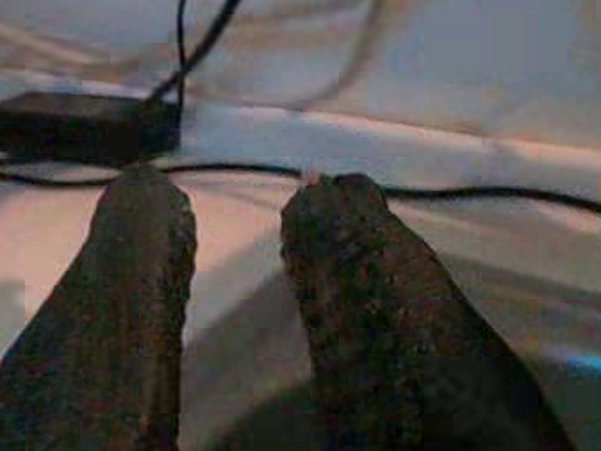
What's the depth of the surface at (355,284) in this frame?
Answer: 3.1 in
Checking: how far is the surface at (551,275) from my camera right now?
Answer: 13.0 in
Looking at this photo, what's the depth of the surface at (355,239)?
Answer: 3.3 in
